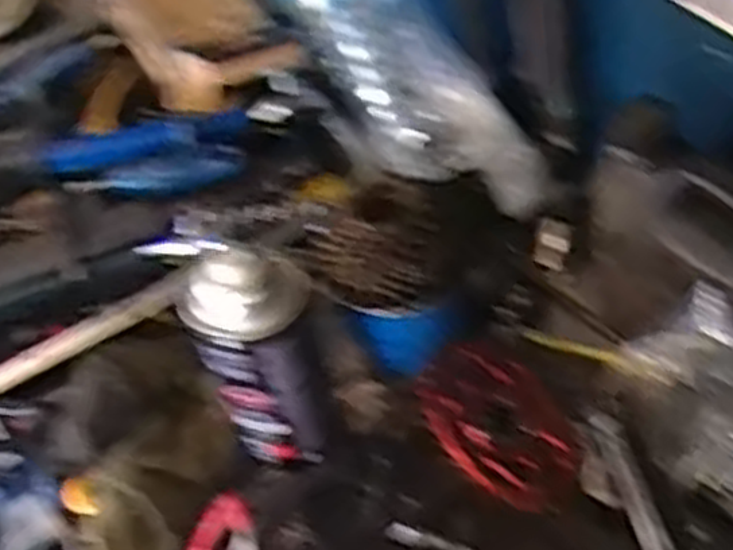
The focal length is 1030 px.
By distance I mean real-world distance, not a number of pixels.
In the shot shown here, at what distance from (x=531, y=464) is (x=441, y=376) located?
3.04 inches

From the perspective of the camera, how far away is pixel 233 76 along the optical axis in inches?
29.54

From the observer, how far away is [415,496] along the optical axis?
592mm

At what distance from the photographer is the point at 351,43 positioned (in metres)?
0.727

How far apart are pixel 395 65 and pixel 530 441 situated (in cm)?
27.7

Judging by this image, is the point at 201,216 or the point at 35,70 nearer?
the point at 201,216

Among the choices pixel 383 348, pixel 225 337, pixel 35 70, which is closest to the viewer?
pixel 225 337

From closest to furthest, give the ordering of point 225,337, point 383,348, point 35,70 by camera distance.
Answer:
1. point 225,337
2. point 383,348
3. point 35,70

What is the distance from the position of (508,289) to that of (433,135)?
122 mm

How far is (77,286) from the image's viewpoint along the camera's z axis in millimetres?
701

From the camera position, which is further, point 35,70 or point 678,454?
point 35,70

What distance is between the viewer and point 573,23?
0.628 m

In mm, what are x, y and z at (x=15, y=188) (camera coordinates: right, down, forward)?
(-239, -59, 737)

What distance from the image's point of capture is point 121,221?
2.294 ft

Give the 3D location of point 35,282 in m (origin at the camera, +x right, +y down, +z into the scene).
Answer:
(-0.212, 0.005, 0.691)

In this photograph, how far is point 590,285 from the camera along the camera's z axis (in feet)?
2.400

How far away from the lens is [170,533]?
625mm

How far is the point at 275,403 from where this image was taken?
61.1 cm

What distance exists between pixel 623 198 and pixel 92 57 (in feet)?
1.504

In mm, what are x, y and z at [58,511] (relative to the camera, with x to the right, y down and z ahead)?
(-188, 146, 657)

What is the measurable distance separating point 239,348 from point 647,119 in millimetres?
256

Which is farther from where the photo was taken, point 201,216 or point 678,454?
point 201,216

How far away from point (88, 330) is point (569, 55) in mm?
349
